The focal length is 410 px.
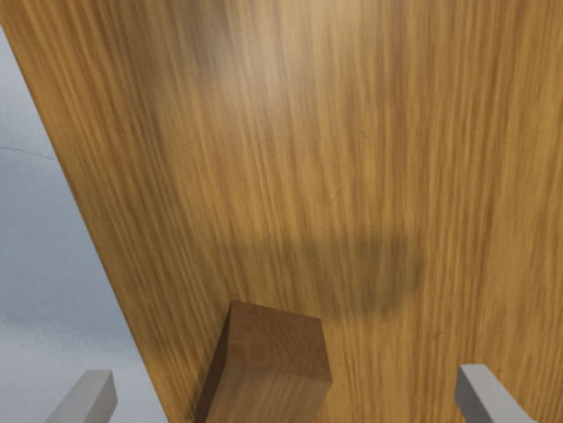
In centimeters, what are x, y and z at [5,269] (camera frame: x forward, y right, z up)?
(14.9, -10.0, -2.1)

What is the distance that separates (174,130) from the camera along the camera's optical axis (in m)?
0.128

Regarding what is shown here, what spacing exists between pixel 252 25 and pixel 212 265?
0.083m

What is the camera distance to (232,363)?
133 millimetres

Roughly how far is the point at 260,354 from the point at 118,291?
60mm

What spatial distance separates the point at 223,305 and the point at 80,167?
0.235 feet

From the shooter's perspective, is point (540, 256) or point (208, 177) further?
point (540, 256)

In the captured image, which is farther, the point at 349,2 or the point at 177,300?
the point at 177,300

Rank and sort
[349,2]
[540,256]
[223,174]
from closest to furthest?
1. [349,2]
2. [223,174]
3. [540,256]

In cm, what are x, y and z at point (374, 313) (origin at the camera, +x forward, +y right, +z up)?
(16.7, 3.8, -4.1)

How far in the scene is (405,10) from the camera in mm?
115

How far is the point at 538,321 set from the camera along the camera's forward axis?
173 millimetres

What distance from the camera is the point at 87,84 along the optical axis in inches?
4.75

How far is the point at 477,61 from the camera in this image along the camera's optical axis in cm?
12.3

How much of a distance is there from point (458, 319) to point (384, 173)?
0.250ft

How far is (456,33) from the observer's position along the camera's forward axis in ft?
0.390

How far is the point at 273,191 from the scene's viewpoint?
139mm

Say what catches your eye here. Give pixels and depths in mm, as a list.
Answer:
- block [266,368]: 135 mm
